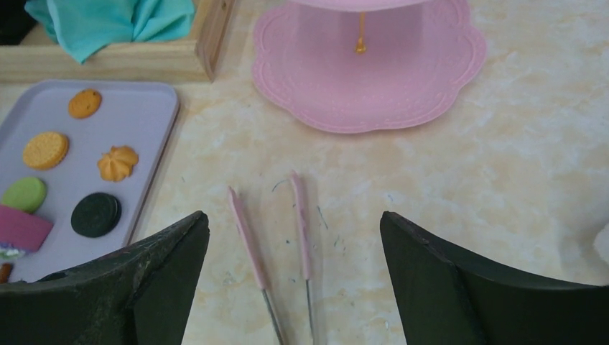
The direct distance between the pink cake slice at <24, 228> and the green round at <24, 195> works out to 5.7cm.
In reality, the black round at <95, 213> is 4.9cm wide.
